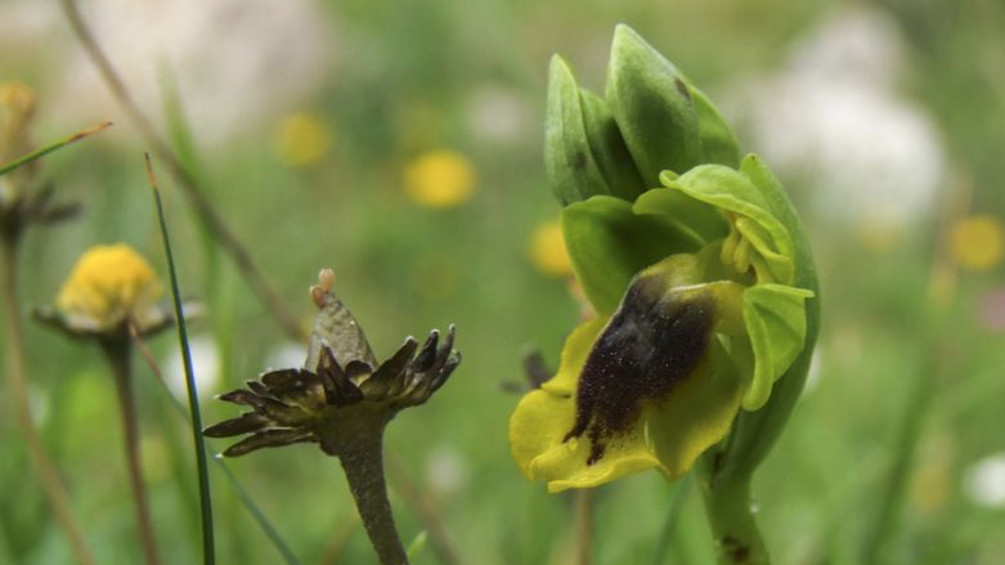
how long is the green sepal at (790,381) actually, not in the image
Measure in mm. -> 16
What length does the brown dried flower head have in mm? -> 13
